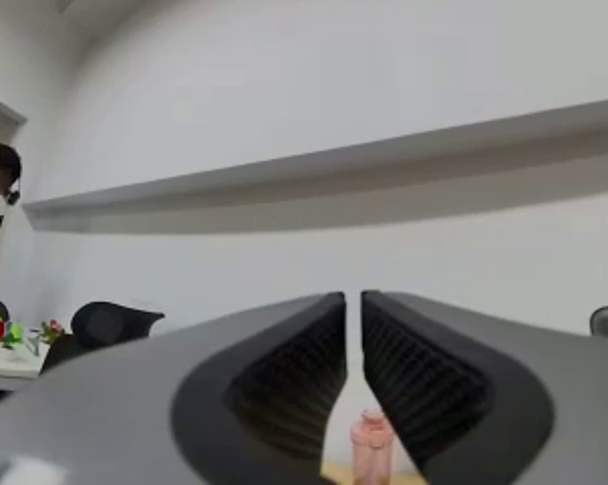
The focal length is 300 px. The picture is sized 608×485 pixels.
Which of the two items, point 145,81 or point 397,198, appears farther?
point 145,81

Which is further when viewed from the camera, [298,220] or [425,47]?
[298,220]

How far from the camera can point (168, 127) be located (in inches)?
40.39

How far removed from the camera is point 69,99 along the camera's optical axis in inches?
73.34

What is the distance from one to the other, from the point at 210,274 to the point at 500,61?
1006 millimetres

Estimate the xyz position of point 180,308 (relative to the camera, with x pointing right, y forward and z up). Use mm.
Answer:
(-408, 1024, -232)

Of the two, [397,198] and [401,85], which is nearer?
[401,85]

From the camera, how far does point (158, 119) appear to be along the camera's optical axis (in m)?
1.082

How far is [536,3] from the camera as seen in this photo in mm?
459

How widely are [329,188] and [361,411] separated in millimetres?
565

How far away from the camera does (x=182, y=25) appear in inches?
49.25

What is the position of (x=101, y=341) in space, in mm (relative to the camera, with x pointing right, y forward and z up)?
(-597, 863, -322)

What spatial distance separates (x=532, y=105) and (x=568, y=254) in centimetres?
32.8

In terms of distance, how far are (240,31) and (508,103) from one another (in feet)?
3.290

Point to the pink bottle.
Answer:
[375, 455]

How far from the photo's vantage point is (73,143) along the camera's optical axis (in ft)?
4.959

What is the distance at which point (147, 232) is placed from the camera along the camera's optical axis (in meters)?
1.195

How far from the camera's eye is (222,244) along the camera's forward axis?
986 millimetres
